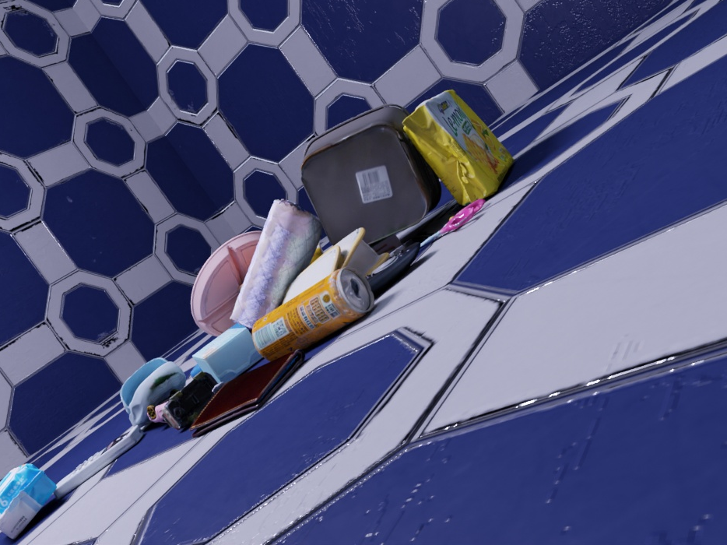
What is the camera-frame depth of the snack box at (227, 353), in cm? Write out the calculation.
Opposite edges: (201, 371), (251, 335)
Physical size across the line of sight: about 9.2 cm
Size in pixels = sqrt((251 - 201)^2 + (371 - 335)^2) = 62 px
Focal length: about 710 px
Distance from the camera = focal length * physical size / size in pixels = 710 * 9.2 / 62 = 105.4 cm
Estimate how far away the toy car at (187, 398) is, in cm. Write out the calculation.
Opposite edges: (212, 376), (168, 425)
Physical size across the line of sight: about 8.3 cm
Size in pixels = sqrt((212 - 168)^2 + (425 - 376)^2) = 66 px
Distance from the camera = focal length * physical size / size in pixels = 710 * 8.3 / 66 = 89.3 cm
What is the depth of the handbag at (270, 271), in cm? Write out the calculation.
Opposite edges: (296, 205), (250, 329)
Physical size across the line of sight: about 19.7 cm
Size in pixels = sqrt((296 - 250)^2 + (329 - 205)^2) = 132 px
Distance from the camera = focal length * physical size / size in pixels = 710 * 19.7 / 132 = 106.0 cm
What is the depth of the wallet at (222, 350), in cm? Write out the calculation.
Opposite edges: (196, 368), (250, 331)
Physical size across the line of sight: about 11.2 cm
Size in pixels = sqrt((250 - 196)^2 + (368 - 331)^2) = 65 px
Distance from the camera = focal length * physical size / size in pixels = 710 * 11.2 / 65 = 122.3 cm
